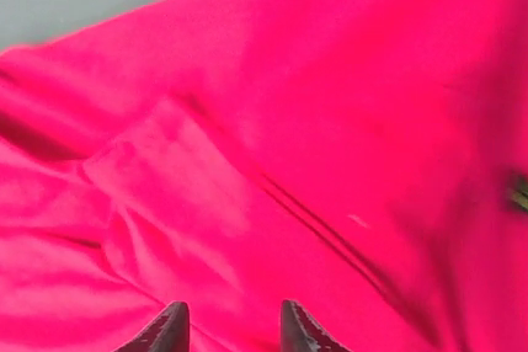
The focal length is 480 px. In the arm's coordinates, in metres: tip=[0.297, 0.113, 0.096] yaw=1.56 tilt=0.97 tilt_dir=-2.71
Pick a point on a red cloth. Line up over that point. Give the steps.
Red cloth: pixel (302, 129)
Going straight down, the gripper lands at: (324, 287)
Error right in the image: about -0.011 m
Error up in the image: about 0.069 m
Image right, in the arm's axes = (cos(yaw), sin(yaw)) = (cos(1.56), sin(1.56)) = (0.011, 1.000)
Image up, in the arm's axes = (-sin(yaw), cos(yaw)) = (-1.000, 0.011)
Move = error right * image right + error up * image up = -0.011 * (0.011, 1.000) + 0.069 * (-1.000, 0.011) = (-0.069, -0.010) m
New position = tip + move = (0.297, 0.113) + (-0.069, -0.010) = (0.228, 0.103) m
Distance to move = sqrt((-0.069)^2 + (-0.010)^2) = 0.070 m
Lined up before moving (within 0.02 m)? 0.070 >= 0.02, so no
